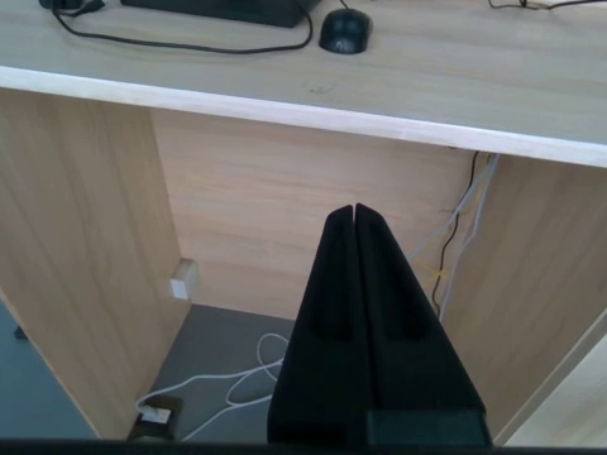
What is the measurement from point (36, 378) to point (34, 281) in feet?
2.29

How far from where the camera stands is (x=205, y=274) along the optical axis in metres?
1.27

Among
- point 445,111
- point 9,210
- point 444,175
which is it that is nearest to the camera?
point 445,111

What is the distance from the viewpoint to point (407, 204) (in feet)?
3.25

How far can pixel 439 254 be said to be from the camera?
3.525 ft

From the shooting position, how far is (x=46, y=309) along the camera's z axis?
734mm

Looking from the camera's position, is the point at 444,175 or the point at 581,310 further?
the point at 444,175

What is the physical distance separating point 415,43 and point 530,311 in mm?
513

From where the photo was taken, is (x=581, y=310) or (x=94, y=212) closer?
(x=581, y=310)

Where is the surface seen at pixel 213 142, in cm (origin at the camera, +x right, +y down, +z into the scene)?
(-20.3, -19.5, 95.5)

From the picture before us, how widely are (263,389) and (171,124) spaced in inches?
30.19

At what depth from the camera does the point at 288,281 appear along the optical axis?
1.25 meters

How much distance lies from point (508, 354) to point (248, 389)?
0.75 metres

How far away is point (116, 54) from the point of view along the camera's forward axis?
0.31 metres

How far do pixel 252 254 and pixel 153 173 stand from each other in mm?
354

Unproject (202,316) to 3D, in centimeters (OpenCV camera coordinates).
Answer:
(-32.1, 29.1, 134.2)

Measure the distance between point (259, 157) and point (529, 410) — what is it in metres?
0.73

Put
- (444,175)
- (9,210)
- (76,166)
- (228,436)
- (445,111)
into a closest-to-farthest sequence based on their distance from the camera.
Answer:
(445,111) → (9,210) → (76,166) → (444,175) → (228,436)

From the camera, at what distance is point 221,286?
129.8 cm

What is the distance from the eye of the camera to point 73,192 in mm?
737

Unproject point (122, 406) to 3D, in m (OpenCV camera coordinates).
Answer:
(-0.456, 0.455, 1.048)

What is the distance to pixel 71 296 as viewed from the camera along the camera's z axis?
787mm
